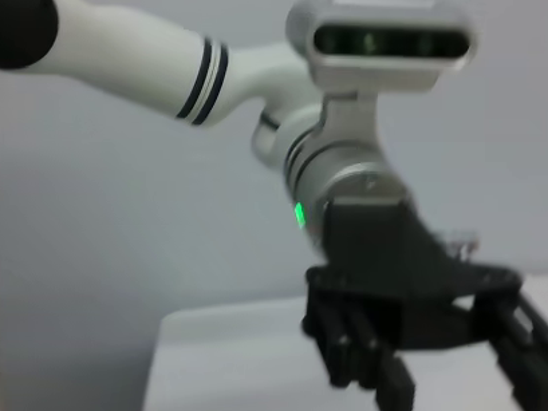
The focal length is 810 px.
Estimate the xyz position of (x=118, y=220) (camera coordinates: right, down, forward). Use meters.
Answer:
(-0.170, 0.016, 0.890)

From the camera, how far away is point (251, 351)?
75.0 cm

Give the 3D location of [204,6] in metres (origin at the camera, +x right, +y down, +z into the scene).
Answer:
(-0.072, -0.208, 0.839)

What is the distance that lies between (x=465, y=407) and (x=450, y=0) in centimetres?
43.6

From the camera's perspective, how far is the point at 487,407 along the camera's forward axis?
0.606 m

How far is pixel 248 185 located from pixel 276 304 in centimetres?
13.3

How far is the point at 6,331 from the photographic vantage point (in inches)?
36.15

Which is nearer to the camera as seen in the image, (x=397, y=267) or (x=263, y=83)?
(x=397, y=267)

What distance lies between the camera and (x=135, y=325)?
920 mm

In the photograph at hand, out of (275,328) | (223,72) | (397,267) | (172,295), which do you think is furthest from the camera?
(172,295)

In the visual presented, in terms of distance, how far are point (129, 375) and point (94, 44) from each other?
1.788 feet

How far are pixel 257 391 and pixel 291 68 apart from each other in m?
0.275

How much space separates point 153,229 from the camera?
894 mm

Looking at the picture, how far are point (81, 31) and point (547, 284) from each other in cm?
60.0

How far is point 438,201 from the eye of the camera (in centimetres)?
89.7

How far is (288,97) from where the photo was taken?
1.749ft

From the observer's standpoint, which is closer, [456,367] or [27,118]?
[456,367]

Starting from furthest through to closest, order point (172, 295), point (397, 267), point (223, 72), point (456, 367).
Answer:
point (172, 295) → point (456, 367) → point (223, 72) → point (397, 267)

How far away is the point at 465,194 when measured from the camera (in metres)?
0.896

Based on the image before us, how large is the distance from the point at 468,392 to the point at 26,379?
1.721 ft

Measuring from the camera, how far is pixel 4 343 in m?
0.921

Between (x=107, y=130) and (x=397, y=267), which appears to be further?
(x=107, y=130)

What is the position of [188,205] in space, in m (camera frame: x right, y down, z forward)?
(-0.094, 0.000, 0.890)
